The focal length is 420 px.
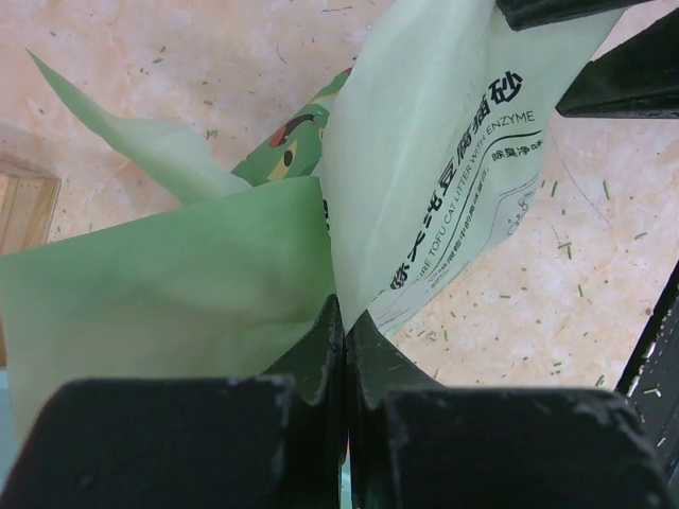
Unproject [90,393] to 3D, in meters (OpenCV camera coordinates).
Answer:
(-0.021, 0.012, 0.034)

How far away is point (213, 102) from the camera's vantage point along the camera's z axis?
1.084ft

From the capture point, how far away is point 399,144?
4.45 inches

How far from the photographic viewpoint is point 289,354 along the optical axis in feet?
0.306

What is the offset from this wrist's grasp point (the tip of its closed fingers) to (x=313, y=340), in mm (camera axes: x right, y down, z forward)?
(-9, 2, -46)

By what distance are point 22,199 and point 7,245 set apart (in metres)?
0.037

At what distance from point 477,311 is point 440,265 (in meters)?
0.191

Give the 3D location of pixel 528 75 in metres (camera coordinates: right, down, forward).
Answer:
(0.066, -0.064, 0.147)

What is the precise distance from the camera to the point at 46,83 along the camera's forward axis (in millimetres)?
332

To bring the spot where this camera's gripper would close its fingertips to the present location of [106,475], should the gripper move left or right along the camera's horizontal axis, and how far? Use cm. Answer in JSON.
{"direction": "left", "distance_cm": 1.8}

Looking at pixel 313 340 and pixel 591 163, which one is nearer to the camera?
pixel 313 340

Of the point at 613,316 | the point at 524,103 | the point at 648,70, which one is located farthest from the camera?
the point at 613,316

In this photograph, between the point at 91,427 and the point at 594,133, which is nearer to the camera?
the point at 91,427

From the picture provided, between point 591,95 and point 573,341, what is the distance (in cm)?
26.4

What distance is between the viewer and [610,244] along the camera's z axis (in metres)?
0.336

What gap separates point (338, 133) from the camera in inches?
4.68

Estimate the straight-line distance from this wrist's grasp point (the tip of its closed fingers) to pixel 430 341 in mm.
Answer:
220

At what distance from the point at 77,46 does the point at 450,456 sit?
1.354 ft

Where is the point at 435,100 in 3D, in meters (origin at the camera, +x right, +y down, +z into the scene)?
(0.025, -0.043, 0.114)

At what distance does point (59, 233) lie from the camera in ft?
1.136

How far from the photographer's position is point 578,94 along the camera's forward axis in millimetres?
147

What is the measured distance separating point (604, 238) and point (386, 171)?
298mm

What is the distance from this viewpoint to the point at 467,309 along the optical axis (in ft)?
1.135

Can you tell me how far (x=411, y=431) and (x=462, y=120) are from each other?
12.1cm

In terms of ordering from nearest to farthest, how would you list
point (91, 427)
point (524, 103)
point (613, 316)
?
point (91, 427) → point (524, 103) → point (613, 316)

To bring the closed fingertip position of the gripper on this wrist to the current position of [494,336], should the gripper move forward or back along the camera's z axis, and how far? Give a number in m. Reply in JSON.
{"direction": "forward", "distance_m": 0.199}

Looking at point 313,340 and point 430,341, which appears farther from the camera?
point 430,341
